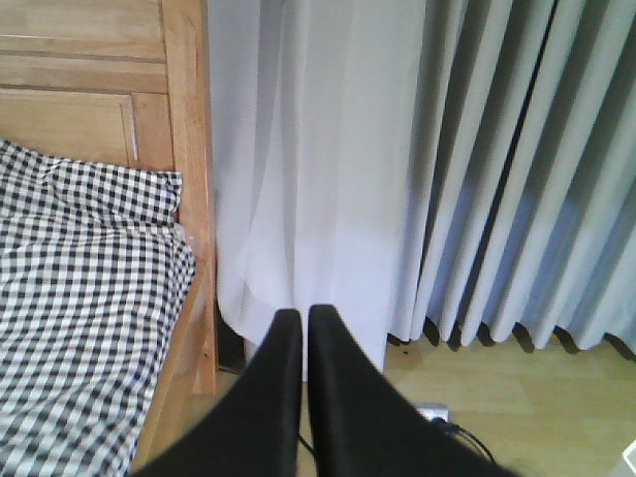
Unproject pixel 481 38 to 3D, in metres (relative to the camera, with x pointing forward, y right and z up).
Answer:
(1.014, 0.324, 0.397)

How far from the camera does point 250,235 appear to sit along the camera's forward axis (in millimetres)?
1132

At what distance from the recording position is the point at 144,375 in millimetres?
659

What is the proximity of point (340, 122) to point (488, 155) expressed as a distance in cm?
42.1

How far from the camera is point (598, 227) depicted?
1258 millimetres

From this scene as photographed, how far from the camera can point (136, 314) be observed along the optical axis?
727 millimetres

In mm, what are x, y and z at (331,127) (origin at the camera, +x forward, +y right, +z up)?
(937, 26, 205)

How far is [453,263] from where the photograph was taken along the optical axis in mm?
1352

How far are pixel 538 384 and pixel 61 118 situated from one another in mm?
1298

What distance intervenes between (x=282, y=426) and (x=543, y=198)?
127.8 cm

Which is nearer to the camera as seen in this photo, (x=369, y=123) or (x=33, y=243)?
(x=33, y=243)

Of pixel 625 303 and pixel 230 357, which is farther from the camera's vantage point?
pixel 625 303

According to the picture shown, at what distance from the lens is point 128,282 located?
0.765 m

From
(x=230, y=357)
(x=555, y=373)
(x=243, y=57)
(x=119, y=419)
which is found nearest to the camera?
(x=119, y=419)

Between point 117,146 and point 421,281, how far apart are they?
2.625 ft

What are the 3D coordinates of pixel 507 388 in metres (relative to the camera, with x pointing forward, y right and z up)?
(1.389, 0.496, -0.393)

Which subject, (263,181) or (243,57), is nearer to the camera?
(243,57)

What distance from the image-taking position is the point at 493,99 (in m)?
1.130

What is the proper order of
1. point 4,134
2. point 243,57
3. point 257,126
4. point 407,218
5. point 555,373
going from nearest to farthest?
1. point 4,134
2. point 243,57
3. point 257,126
4. point 407,218
5. point 555,373

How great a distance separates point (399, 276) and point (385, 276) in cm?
19.6

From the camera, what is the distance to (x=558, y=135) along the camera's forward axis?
1161 mm

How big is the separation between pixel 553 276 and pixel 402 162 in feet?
1.971

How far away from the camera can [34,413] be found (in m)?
0.549
